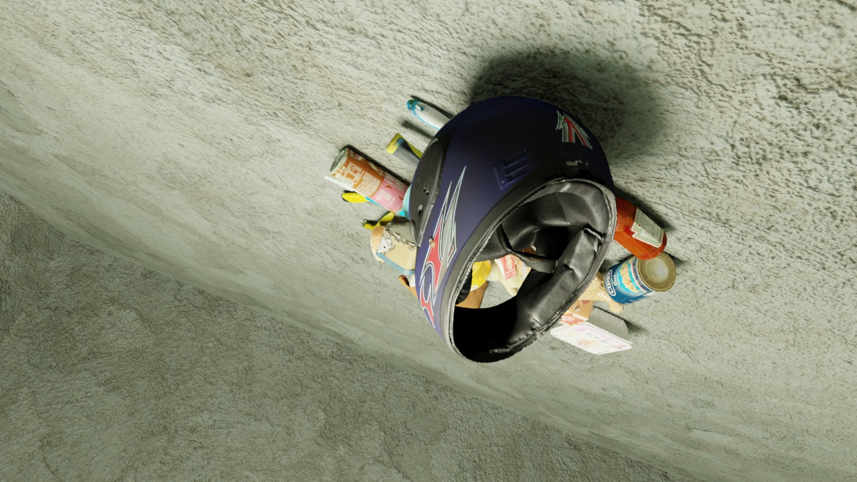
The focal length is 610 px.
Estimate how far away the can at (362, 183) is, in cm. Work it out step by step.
Edges: (333, 161), (403, 199)
Actual size parallel to the image plane ≈ 14.5 cm
Size in the image = √((403 - 333)² + (199 - 161)²) = 80 px
Depth = focal length × actual size / size in the image = 610 × 14.5 / 80 = 110.6 cm
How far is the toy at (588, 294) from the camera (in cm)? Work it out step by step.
Edges: (508, 290), (622, 310)
Actual size parallel to the image plane ≈ 21.8 cm
Size in the image = √((622 - 508)² + (310 - 290)²) = 116 px
Depth = focal length × actual size / size in the image = 610 × 21.8 / 116 = 114.6 cm
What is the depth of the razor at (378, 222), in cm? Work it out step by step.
Edges: (362, 225), (394, 213)
Actual size parallel to the image plane ≈ 7.4 cm
Size in the image = √((394 - 362)² + (225 - 213)²) = 34 px
Depth = focal length × actual size / size in the image = 610 × 7.4 / 34 = 132.8 cm
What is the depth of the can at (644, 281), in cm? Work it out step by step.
Edges: (605, 288), (675, 264)
Actual size parallel to the image plane ≈ 12.7 cm
Size in the image = √((675 - 605)² + (288 - 264)²) = 74 px
Depth = focal length × actual size / size in the image = 610 × 12.7 / 74 = 104.7 cm
